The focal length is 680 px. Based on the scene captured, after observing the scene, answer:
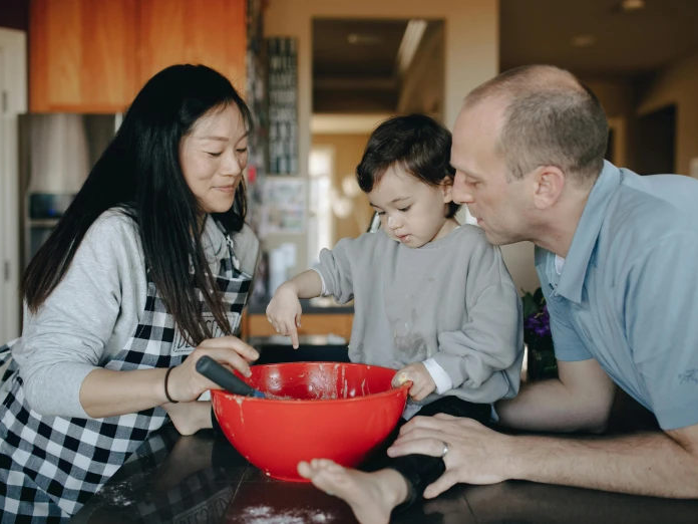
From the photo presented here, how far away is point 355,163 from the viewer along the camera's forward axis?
12.2 m

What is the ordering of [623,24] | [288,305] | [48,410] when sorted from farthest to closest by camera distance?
[623,24] > [288,305] > [48,410]

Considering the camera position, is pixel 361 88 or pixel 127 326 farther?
pixel 361 88

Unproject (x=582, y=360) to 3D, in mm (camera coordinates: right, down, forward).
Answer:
(456, 193, 1310)

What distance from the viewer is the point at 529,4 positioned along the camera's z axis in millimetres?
5196

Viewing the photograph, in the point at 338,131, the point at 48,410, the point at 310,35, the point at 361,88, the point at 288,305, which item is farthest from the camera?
the point at 338,131

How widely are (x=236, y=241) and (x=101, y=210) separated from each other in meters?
0.40

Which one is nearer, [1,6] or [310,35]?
[1,6]

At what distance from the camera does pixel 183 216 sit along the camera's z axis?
1.39 metres

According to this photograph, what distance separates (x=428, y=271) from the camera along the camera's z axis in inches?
55.4

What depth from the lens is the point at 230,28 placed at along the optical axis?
3.45m

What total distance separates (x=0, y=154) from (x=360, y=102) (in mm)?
6945

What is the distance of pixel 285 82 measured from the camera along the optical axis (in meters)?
4.35

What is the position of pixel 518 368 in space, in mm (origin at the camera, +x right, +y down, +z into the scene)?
(329, 207, 1300)

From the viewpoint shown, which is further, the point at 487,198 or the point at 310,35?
the point at 310,35

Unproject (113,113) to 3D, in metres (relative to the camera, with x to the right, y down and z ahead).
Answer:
(-1.15, -0.72, 3.33)

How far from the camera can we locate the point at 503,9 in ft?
17.5

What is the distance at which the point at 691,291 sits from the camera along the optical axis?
0.94m

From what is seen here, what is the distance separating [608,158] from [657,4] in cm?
385

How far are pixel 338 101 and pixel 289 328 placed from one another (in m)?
8.83

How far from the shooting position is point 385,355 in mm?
1418

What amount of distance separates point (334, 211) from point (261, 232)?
7858mm

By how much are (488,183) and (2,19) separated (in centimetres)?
316
